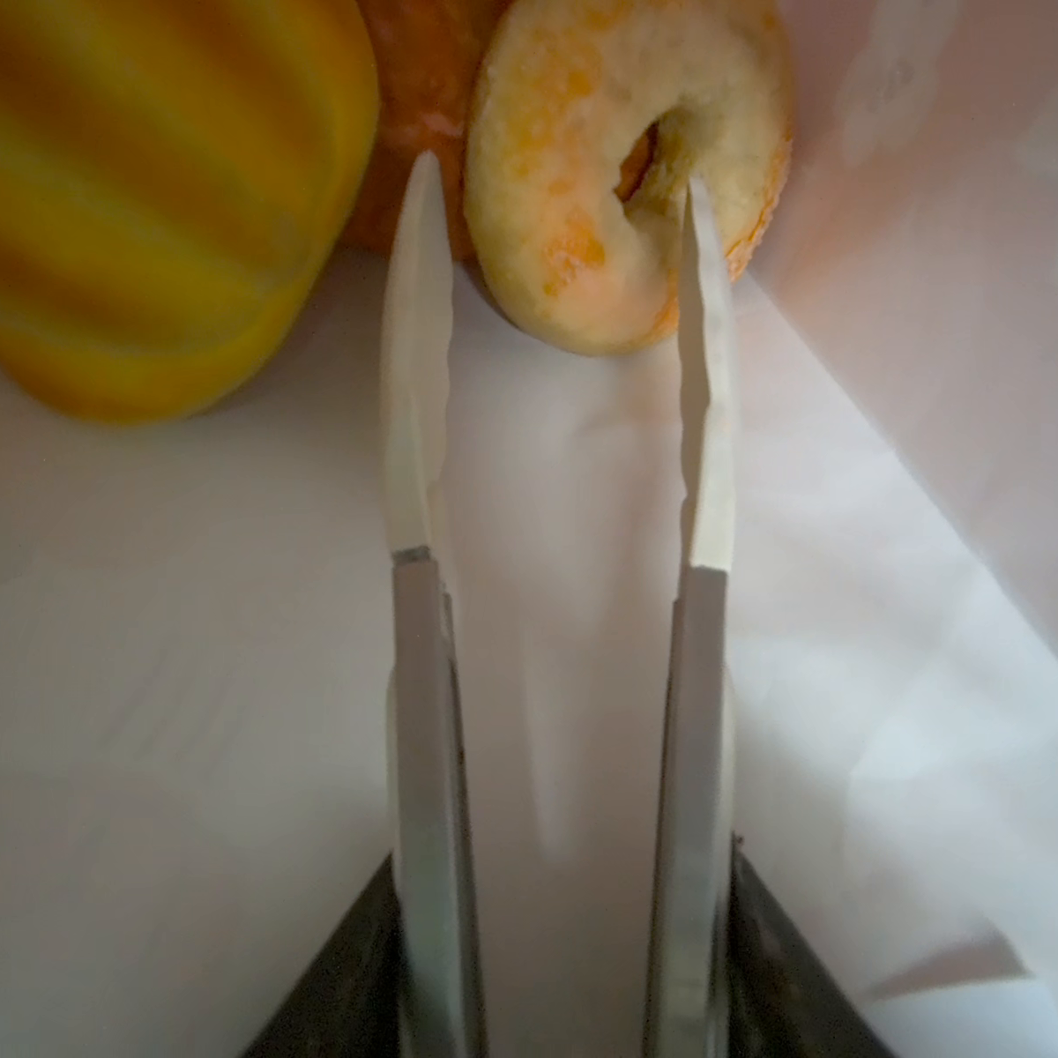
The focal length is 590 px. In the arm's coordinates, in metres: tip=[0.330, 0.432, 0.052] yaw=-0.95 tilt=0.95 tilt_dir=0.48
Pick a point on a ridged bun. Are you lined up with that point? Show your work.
Ridged bun: at (124, 201)
Where the gripper would land if lowered vertically: (528, 870)
Error right in the picture: about -0.076 m
Error up in the picture: about 0.089 m
Picture right, in the arm's axes = (cos(yaw), sin(yaw)) = (cos(-0.95), sin(-0.95)) = (0.582, -0.813)
Picture up, in the arm's axes = (-sin(yaw), cos(yaw)) = (0.813, 0.582)
Move = error right * picture right + error up * picture up = -0.076 * (0.582, -0.813) + 0.089 * (0.813, 0.582) = (0.028, 0.114) m
Goal = tip + move = (0.330, 0.432) + (0.028, 0.114) = (0.358, 0.546) m
Length of the move = sqrt(0.028^2 + 0.114^2) = 0.117 m
Lined up (within 0.02 m)? 0.117 >= 0.02, so no
